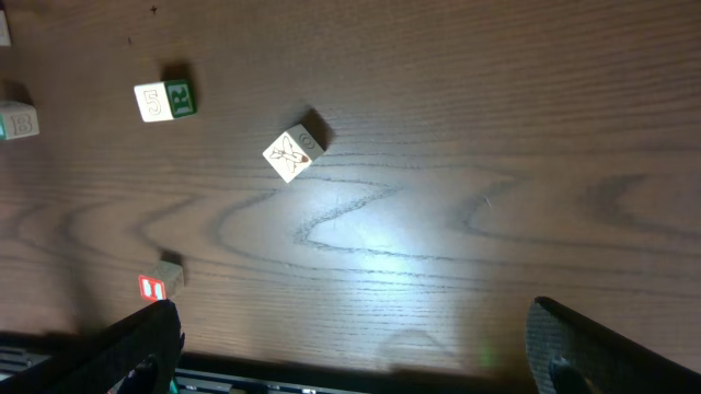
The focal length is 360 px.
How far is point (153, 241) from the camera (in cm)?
38.0
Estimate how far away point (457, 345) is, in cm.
32.4
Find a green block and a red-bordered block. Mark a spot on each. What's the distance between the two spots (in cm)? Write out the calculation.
Green block: at (179, 89), depth ≈ 29.0 cm
Red-bordered block: at (151, 286), depth ≈ 36.1 cm
Offset in the image plane ≈ 19.0 cm
Depth offset = 36.1 - 29.0 = 7.1 cm
Straight-line distance = √(offset in the image plane² + depth offset²) = √(19.0² + 7.1²) = 20.3 cm
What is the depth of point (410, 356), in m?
0.343
